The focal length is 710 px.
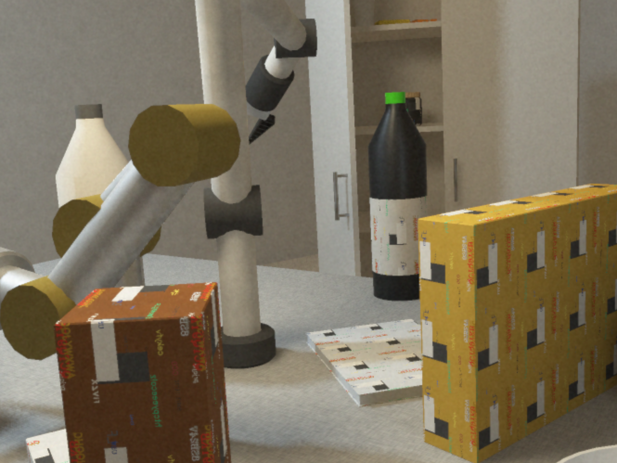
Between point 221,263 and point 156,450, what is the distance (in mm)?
470

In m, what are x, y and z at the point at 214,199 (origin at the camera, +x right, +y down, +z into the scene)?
(-0.106, -0.037, 0.803)

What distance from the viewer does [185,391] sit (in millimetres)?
355

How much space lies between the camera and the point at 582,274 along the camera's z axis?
0.654 metres

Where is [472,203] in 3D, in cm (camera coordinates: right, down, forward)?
(45.1, -7.6, 194.1)

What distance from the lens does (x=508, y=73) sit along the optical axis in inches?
73.50

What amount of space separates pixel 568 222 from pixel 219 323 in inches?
14.17

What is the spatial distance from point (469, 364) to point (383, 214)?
50.8 cm

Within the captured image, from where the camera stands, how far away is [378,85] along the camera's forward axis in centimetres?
224.7

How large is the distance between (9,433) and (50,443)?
0.232 metres

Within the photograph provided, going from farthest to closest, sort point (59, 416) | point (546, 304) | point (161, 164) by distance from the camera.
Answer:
point (59, 416) → point (546, 304) → point (161, 164)

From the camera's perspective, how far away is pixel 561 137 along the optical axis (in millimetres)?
1874

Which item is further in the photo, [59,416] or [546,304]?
[59,416]

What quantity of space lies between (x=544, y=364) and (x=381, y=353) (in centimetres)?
22.4

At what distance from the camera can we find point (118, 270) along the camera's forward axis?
0.590 m

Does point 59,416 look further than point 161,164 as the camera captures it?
Yes

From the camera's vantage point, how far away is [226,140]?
0.582 meters

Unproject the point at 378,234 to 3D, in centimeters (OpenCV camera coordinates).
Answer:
(10.5, 0.4, 107.2)

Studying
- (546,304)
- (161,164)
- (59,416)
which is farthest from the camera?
(59,416)

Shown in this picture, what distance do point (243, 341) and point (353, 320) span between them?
21.8cm

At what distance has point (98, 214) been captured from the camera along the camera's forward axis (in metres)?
0.582

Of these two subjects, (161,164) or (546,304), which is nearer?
(161,164)

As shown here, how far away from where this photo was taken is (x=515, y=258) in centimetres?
58.3
